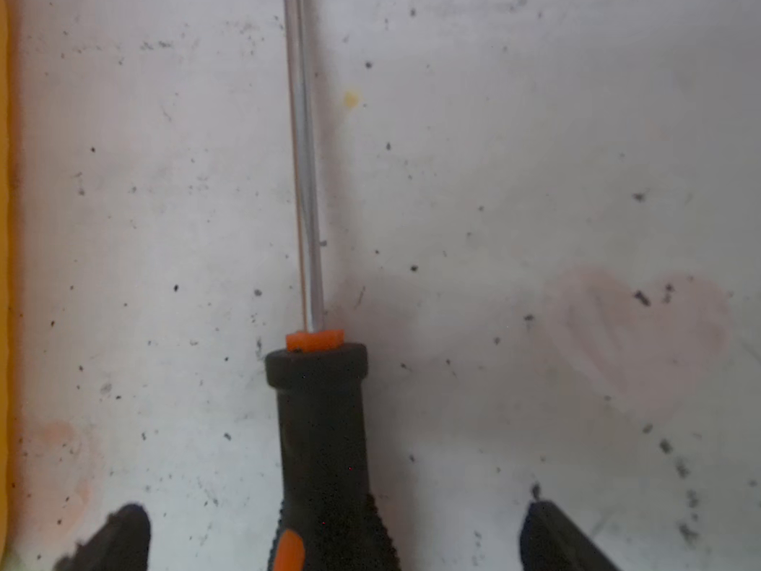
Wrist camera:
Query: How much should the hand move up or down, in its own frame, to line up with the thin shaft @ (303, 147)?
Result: up: 52 millimetres
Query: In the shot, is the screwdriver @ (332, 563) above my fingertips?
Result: no
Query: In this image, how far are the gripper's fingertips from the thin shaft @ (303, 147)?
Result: 82 millimetres
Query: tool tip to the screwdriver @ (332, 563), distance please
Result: 17 millimetres
